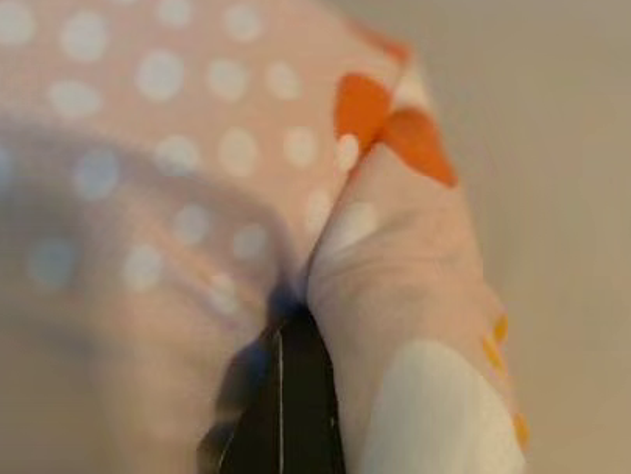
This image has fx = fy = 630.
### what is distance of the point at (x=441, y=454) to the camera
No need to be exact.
About 6cm.

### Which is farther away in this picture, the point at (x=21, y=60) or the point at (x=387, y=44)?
The point at (x=387, y=44).

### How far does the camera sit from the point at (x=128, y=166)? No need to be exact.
About 8cm.

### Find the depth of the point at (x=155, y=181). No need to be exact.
About 9cm.

